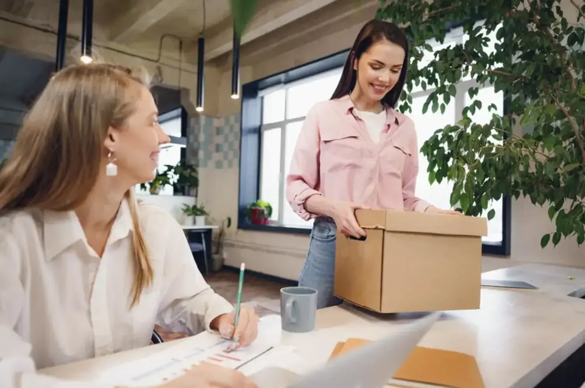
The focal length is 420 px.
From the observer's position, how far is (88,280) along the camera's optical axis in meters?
0.84

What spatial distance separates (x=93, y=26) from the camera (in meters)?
4.82

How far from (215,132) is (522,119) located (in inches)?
182

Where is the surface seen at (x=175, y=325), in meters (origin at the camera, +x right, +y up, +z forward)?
(-0.29, -0.33, 1.05)

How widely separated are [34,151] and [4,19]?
468cm

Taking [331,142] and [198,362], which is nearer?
[198,362]

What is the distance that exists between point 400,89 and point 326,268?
2.05 feet

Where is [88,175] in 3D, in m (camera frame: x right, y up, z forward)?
(-0.40, 0.04, 0.82)

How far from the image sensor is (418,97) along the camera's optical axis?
3.63 metres

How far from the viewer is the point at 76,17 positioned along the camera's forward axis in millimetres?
4605

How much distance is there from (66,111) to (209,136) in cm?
495

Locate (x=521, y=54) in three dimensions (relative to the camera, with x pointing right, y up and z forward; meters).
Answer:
(1.01, 0.61, 1.85)

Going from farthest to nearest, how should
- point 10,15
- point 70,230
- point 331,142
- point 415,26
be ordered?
point 10,15, point 415,26, point 331,142, point 70,230

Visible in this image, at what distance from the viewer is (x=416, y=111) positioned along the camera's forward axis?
3.63 meters

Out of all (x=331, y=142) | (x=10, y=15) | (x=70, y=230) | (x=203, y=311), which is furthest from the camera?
(x=10, y=15)

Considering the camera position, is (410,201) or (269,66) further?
(269,66)

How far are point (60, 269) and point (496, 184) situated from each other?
63.0 inches

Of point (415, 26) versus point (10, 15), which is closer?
point (415, 26)

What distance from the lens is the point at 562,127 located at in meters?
1.54

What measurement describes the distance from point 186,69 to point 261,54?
1.16 meters

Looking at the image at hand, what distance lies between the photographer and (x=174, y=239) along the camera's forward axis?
1031 mm

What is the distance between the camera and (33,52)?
4543 mm

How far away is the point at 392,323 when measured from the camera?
955mm
